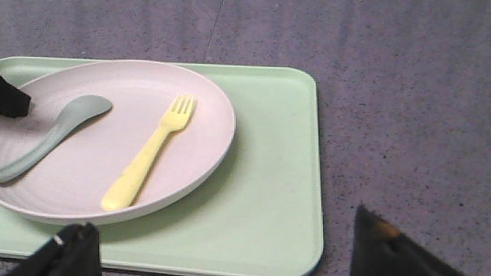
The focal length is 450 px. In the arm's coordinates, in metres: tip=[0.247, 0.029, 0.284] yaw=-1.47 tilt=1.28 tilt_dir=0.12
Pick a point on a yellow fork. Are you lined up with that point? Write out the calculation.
Yellow fork: pixel (150, 154)
Spot straight below the gripper: below the picture
Gap right in the picture: about -0.073 m
Gap up in the picture: about 0.228 m
Picture right, in the arm's axes = (cos(yaw), sin(yaw)) = (cos(-1.47), sin(-1.47)) = (0.101, -0.995)
Picture up, in the arm's axes = (-sin(yaw), cos(yaw)) = (0.995, 0.101)
Move = gap right * picture right + gap up * picture up = -0.073 * (0.101, -0.995) + 0.228 * (0.995, 0.101) = (0.219, 0.096) m
Target = tip + move = (0.247, 0.029) + (0.219, 0.096) = (0.466, 0.125) m
Distance to move = sqrt(0.219^2 + 0.096^2) = 0.239 m
Lined up (within 0.02 m)? 0.239 >= 0.02, so no
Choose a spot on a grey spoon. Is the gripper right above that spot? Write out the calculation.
Grey spoon: pixel (51, 136)
Spot straight below the gripper: below the picture
Gap right in the picture: about -0.170 m
Gap up in the picture: about 0.260 m
Picture right, in the arm's axes = (cos(yaw), sin(yaw)) = (cos(-1.47), sin(-1.47)) = (0.101, -0.995)
Picture up, in the arm's axes = (-sin(yaw), cos(yaw)) = (0.995, 0.101)
Move = gap right * picture right + gap up * picture up = -0.170 * (0.101, -0.995) + 0.260 * (0.995, 0.101) = (0.242, 0.195) m
Target = tip + move = (0.247, 0.029) + (0.242, 0.195) = (0.489, 0.224) m
Distance to move = sqrt(0.242^2 + 0.195^2) = 0.311 m
Lined up (within 0.02 m)? 0.311 >= 0.02, so no
